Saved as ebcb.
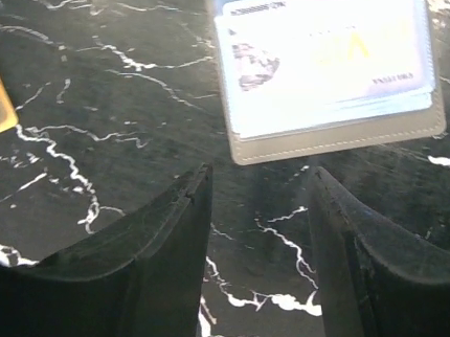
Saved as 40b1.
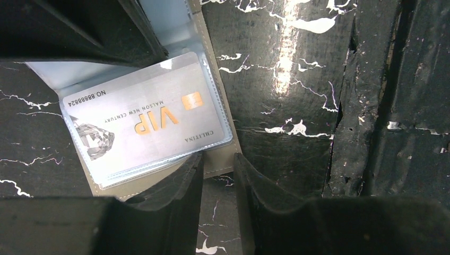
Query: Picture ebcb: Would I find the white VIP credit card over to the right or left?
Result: right
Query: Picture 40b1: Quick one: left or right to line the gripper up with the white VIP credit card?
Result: left
